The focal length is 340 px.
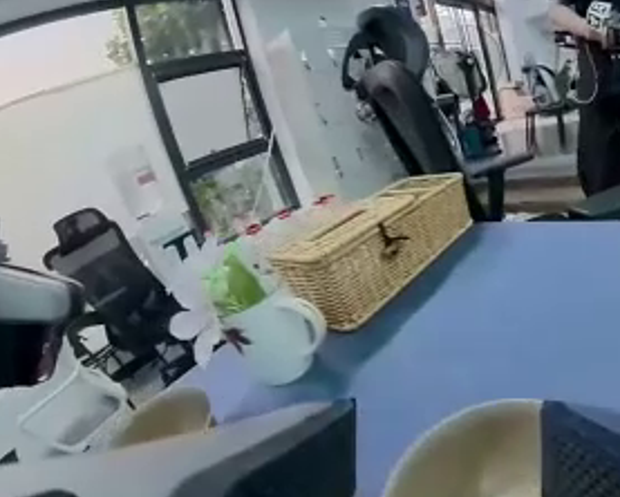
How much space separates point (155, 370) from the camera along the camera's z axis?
2311 millimetres

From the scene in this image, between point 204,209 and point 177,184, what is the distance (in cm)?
30.7

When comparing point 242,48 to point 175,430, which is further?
point 242,48

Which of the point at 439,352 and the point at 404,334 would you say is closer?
the point at 439,352

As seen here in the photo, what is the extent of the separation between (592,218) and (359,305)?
1.424 ft

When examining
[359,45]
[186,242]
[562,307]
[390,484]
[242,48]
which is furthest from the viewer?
[242,48]

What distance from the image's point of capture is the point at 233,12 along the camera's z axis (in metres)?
2.93

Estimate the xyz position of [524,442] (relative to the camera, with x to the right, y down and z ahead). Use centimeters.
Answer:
(10.6, 10.8, 14.0)

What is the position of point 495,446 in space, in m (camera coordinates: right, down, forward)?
(0.092, 0.111, 0.149)

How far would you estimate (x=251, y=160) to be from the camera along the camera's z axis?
3.23 meters

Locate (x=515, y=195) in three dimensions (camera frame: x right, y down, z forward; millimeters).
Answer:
(1651, -447, 2383)

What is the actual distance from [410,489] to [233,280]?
22.5 centimetres

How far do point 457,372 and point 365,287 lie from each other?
0.16 metres

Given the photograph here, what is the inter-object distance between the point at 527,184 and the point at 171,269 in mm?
2733

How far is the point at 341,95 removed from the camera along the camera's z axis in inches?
108.98

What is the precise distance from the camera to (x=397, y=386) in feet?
0.90

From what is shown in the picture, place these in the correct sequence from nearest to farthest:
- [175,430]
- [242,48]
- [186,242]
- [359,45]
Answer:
[175,430] < [359,45] < [186,242] < [242,48]

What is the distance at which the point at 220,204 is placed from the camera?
10.161 ft

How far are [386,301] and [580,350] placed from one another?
0.23 meters

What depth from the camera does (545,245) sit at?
359 millimetres

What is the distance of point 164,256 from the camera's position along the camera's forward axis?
2211 mm

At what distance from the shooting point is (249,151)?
319.4cm
